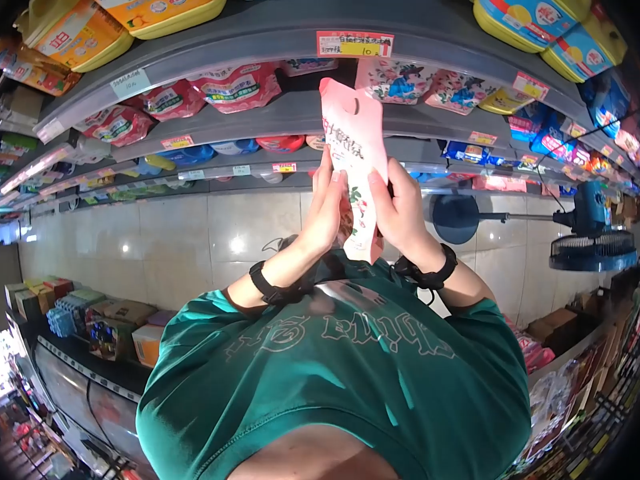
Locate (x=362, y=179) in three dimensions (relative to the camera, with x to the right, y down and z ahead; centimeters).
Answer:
(5.5, -7.8, 30.8)

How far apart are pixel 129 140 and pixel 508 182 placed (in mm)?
1868

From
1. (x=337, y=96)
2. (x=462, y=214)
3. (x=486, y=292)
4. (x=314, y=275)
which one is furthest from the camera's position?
(x=462, y=214)

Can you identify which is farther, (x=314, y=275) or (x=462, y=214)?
(x=462, y=214)

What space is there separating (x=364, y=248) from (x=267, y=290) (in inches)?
6.45

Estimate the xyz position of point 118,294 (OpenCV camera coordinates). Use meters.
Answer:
(-1.705, 0.493, 1.554)

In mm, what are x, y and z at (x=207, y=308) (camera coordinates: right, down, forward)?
(-170, 106, 339)

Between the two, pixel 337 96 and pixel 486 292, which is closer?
pixel 337 96

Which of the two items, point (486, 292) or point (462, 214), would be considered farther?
point (462, 214)

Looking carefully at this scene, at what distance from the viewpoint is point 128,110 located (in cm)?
37.1

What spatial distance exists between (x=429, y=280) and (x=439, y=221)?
1232 mm

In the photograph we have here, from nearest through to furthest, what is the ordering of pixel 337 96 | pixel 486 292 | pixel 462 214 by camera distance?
pixel 337 96
pixel 486 292
pixel 462 214

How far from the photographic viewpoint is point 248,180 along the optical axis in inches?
50.43

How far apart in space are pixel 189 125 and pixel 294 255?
0.44 metres

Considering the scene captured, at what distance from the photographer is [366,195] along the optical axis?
1.042 ft

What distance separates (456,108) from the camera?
0.47 meters

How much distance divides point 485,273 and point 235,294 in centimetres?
172.6

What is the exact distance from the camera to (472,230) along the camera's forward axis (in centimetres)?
142.7

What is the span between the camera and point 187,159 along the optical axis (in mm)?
844

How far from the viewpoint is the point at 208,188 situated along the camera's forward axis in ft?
4.18

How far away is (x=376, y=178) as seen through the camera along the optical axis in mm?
291

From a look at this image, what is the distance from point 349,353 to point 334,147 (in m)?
0.26

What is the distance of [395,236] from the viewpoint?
30.1 centimetres
